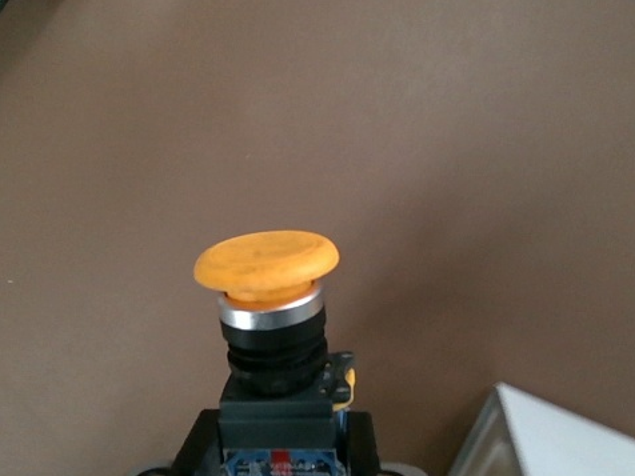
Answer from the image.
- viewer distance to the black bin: can't see any black bin
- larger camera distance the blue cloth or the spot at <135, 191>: no blue cloth in view
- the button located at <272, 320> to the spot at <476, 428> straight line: 45.0 centimetres
